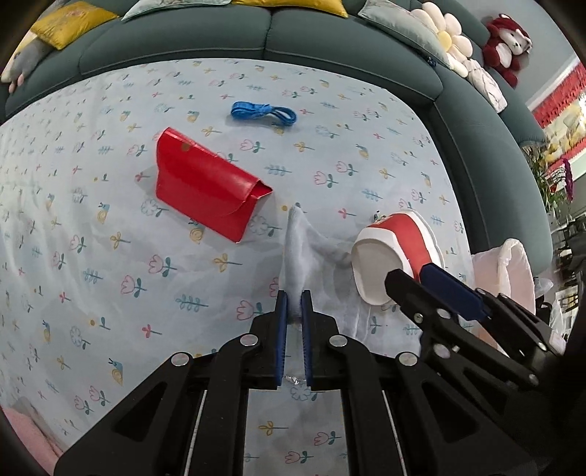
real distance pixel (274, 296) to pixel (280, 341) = 8.5 centimeters.
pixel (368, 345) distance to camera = 16.7 centimeters.
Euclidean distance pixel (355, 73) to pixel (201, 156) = 72.0 centimeters.
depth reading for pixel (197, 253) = 16.1 centimeters.
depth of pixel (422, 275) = 14.1 centimeters.
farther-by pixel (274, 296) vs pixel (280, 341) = 8.4 centimeters.
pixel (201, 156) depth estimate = 14.1 centimeters.
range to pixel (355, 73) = 58.8 centimeters.
